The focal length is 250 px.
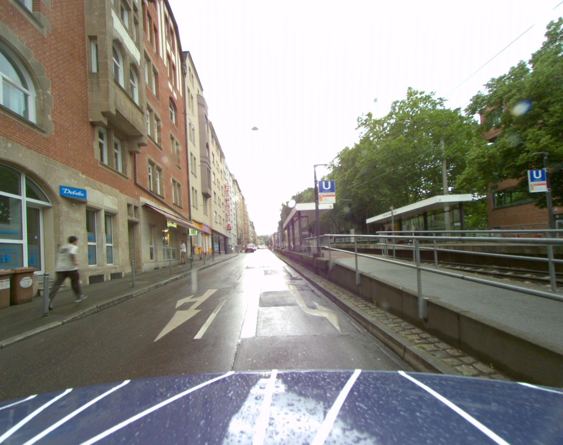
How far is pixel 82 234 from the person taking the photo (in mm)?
8905

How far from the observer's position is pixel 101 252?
990 cm

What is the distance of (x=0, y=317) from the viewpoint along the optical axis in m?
5.29

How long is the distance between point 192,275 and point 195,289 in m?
4.48

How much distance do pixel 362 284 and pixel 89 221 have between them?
425 inches

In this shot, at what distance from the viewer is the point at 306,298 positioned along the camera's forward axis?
287 inches

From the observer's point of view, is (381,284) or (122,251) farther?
(122,251)

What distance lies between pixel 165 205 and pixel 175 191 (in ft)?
10.1

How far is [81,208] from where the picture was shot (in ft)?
29.6

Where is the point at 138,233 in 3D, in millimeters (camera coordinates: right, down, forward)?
(-7750, 618, 13098)

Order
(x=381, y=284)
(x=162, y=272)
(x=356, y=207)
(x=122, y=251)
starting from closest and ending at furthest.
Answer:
(x=381, y=284)
(x=122, y=251)
(x=162, y=272)
(x=356, y=207)

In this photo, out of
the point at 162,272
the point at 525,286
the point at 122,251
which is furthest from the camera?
the point at 162,272

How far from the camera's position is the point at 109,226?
11017mm

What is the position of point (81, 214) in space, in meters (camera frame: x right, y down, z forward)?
(-7.41, -0.28, 9.00)

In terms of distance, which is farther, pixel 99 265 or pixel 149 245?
pixel 149 245

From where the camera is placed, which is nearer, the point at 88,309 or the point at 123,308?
the point at 88,309

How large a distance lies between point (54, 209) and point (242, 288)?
676 cm

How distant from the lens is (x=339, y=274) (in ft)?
24.2

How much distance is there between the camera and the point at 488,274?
10.8 meters

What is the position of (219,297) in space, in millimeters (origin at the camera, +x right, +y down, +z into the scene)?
(-2055, 2452, 7799)

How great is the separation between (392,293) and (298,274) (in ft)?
27.4

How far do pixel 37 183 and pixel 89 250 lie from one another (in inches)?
135

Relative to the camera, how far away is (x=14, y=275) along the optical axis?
583cm
